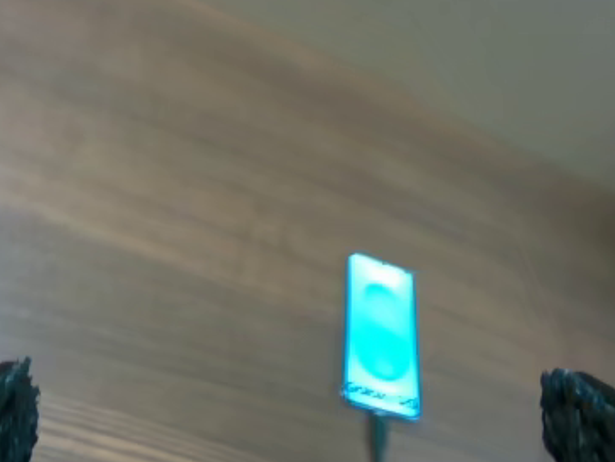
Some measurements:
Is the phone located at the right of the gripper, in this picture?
Yes
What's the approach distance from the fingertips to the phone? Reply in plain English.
The phone is 271 millimetres ahead.
